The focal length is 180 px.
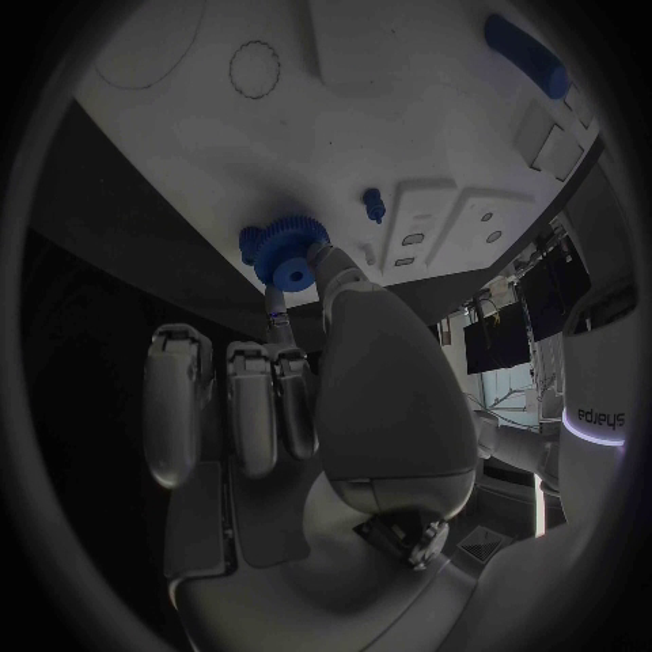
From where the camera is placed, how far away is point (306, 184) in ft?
0.360

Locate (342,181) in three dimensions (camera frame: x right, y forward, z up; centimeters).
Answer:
(1.4, 11.1, 7.9)

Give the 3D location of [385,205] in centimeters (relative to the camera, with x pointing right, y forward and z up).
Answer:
(5.2, 13.3, 7.8)

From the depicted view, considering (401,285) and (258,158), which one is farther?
(401,285)

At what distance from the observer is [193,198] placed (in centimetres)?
9.7

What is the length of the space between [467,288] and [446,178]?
33.1 centimetres

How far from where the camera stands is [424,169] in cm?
10.0

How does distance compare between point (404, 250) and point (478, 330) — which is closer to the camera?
point (404, 250)

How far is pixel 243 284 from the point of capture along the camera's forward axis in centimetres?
21.3

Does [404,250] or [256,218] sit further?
[404,250]

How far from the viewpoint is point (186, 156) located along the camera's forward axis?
0.071m

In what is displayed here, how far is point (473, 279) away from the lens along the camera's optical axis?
29.0cm

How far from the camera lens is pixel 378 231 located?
16.1 cm

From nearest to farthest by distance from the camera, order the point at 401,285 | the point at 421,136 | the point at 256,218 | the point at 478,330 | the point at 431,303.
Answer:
the point at 421,136
the point at 256,218
the point at 401,285
the point at 431,303
the point at 478,330

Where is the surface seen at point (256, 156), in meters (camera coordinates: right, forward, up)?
(-0.039, 0.086, 0.079)

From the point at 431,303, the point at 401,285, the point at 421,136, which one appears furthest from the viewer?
the point at 431,303

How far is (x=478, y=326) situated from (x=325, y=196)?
1.551m

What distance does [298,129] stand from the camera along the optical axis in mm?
77

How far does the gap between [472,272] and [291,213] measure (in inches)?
12.71

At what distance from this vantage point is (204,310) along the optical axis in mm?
250

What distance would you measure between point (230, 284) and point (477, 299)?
5.061 feet

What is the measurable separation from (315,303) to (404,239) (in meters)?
0.170

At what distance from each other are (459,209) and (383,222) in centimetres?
7.4
